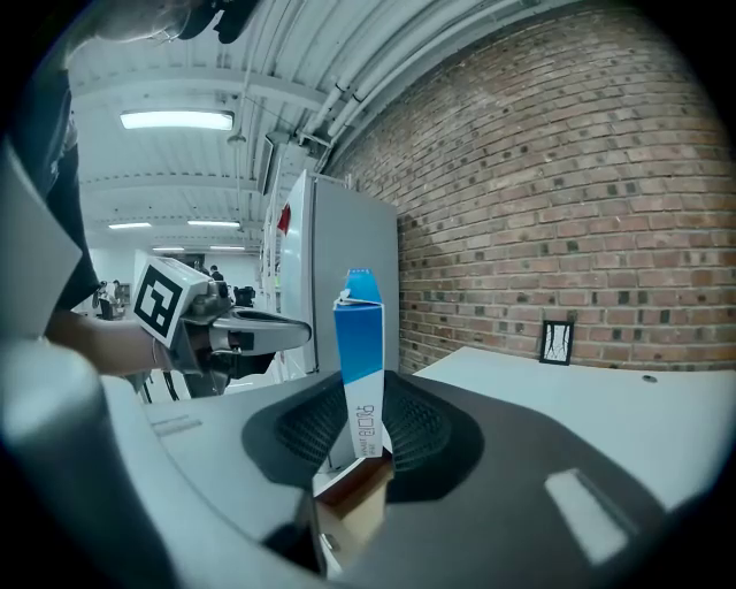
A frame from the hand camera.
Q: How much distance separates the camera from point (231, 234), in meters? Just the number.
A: 3.301
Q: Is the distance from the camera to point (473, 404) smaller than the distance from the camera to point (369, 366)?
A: Yep.
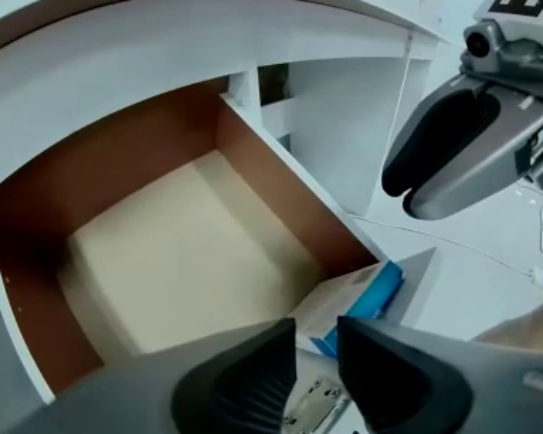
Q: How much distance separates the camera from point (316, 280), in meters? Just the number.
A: 0.275
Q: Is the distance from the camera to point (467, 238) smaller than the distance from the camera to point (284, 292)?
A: Nope.
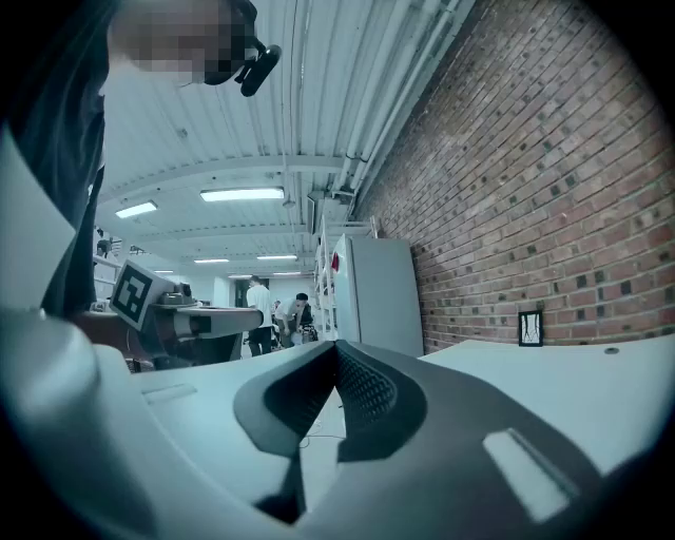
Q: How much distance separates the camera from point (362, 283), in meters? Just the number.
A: 1.066
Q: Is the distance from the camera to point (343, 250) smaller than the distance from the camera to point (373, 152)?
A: Yep.
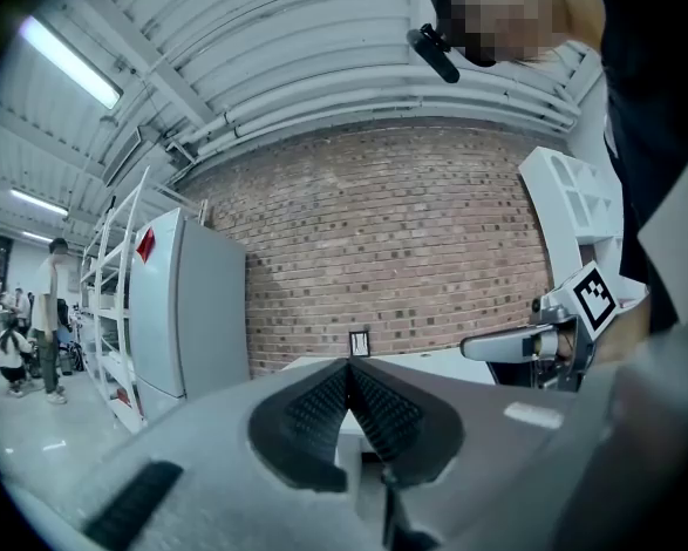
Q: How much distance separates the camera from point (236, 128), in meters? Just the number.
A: 1.098
